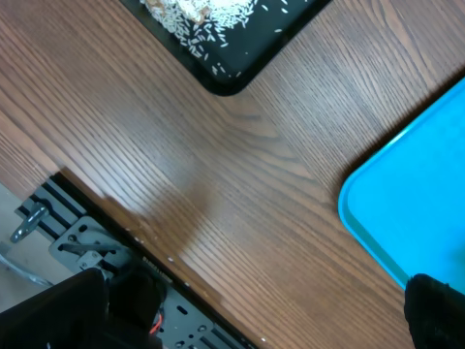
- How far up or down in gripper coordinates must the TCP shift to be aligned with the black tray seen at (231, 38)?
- It's 58mm up.
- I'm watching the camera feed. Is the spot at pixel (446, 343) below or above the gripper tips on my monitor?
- The spot at pixel (446, 343) appears below the gripper tips in the image.
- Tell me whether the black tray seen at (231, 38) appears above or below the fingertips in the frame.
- In the frame, the black tray seen at (231, 38) is above the fingertips.
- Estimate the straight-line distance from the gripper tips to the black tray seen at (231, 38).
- Around 264mm, I'd say.
